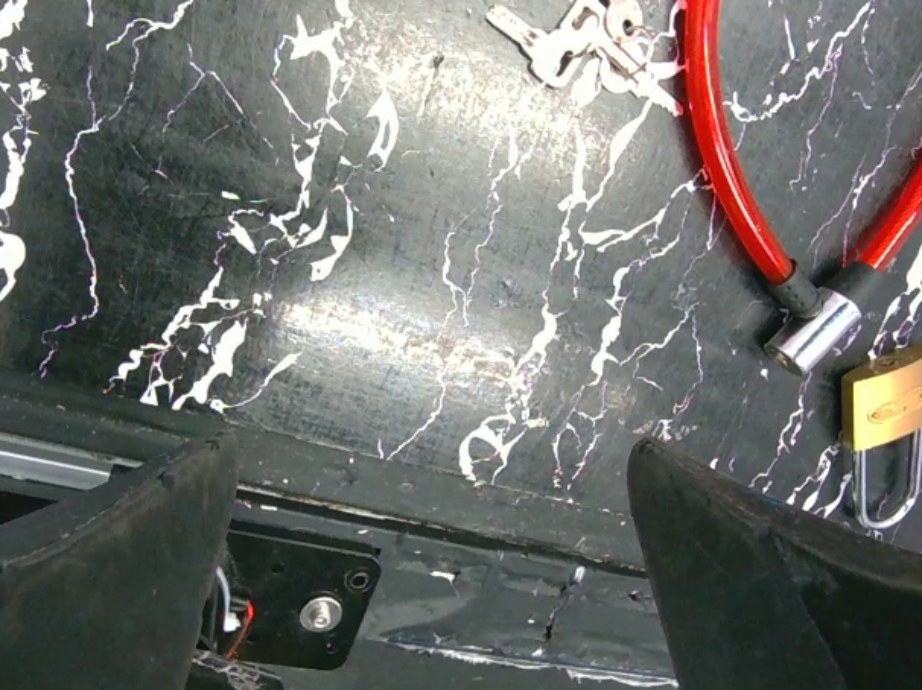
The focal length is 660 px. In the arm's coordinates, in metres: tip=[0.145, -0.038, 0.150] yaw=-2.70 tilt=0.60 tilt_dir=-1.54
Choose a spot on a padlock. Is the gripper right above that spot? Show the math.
Padlock: pixel (893, 383)
Spot straight below the gripper: (347, 306)
Error right in the image: about 0.290 m
Error up in the image: about -0.056 m
Image right, in the arm's axes = (cos(yaw), sin(yaw)) = (cos(-2.70), sin(-2.70)) = (-0.904, -0.427)
Image up, in the arm's axes = (-sin(yaw), cos(yaw)) = (0.427, -0.904)
Move = error right * image right + error up * image up = 0.290 * (-0.904, -0.427) + (-0.056) * (0.427, -0.904) = (-0.286, -0.073) m
Target = tip + move = (0.145, -0.038) + (-0.286, -0.073) = (-0.141, -0.111) m
Distance to move = sqrt((-0.286)^2 + (-0.073)^2) = 0.295 m
Lined up (within 0.02 m)? 0.295 >= 0.02, so no
